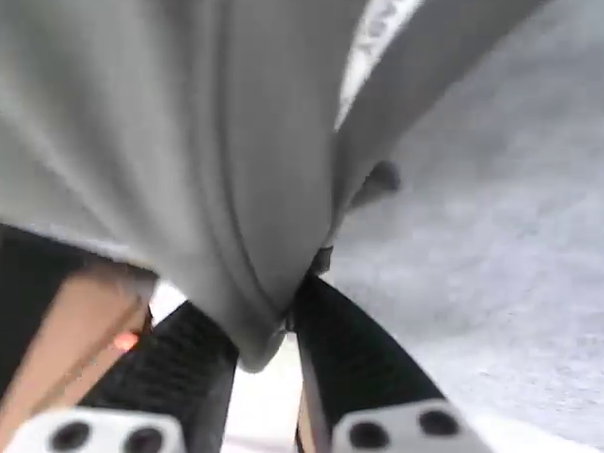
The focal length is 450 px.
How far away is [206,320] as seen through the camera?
108mm

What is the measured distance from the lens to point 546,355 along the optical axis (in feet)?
0.79

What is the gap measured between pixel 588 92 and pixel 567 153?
2.1 centimetres

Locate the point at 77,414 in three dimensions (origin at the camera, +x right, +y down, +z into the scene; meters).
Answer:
(-0.038, 0.031, 0.075)

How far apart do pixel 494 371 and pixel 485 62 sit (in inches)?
9.07

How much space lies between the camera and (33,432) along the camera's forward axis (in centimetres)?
7.2

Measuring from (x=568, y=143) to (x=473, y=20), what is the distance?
0.154ft

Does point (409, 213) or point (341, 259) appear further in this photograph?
point (341, 259)

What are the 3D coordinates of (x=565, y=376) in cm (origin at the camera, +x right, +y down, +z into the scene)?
(15.2, 8.7, 26.2)

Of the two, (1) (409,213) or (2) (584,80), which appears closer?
(2) (584,80)

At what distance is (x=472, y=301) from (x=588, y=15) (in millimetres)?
137

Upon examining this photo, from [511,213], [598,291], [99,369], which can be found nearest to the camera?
[511,213]

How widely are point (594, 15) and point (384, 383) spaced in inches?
3.17

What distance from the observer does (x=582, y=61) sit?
0.09 metres

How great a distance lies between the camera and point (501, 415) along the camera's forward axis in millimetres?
363

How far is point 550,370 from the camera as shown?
0.847ft

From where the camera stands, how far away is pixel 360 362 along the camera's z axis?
9.5 cm

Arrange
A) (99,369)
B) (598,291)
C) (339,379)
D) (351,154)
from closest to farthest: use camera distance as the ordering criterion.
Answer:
(339,379)
(351,154)
(598,291)
(99,369)

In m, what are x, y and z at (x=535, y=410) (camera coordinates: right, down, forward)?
(0.171, 0.135, 0.334)

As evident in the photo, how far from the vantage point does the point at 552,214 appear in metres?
0.14

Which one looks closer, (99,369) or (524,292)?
(524,292)

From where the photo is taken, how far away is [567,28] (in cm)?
8.7

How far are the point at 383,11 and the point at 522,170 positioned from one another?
6.4cm
